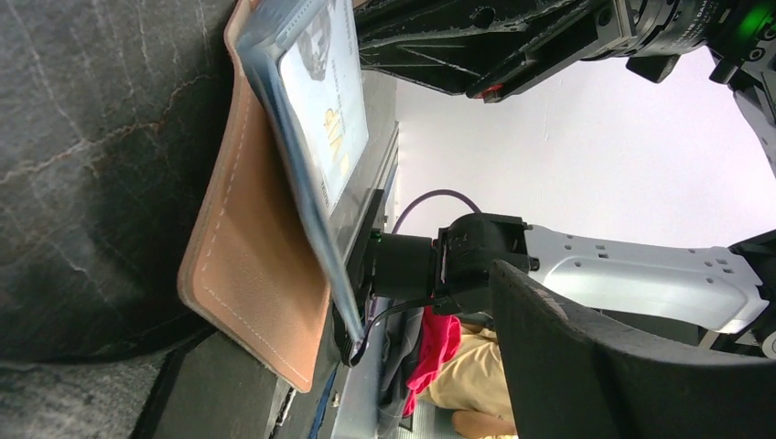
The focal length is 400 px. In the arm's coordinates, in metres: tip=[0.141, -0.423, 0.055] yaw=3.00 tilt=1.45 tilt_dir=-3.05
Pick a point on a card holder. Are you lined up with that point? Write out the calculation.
Card holder: pixel (252, 281)
Going straight down, the gripper lands at: (303, 263)
Error right in the image ≈ -0.034 m
Error up in the image ≈ 0.025 m, ignoring height (the point only appears below the landing spot because of the viewpoint)
Image right, in the arm's axes = (cos(yaw), sin(yaw)) = (cos(3.00), sin(3.00)) = (-0.990, 0.141)
Image up, in the arm's axes = (-sin(yaw), cos(yaw)) = (-0.141, -0.990)
Move = error right × image right + error up × image up = -0.034 × (-0.990, 0.141) + 0.025 × (-0.141, -0.990) = (0.030, -0.030) m
Target = tip + move = (0.141, -0.423) + (0.030, -0.030) = (0.171, -0.453) m
Distance to move = √(0.030² + (-0.030)²) = 0.042 m
Lined up (within 0.02 m)? 0.042 ≥ 0.02, so no
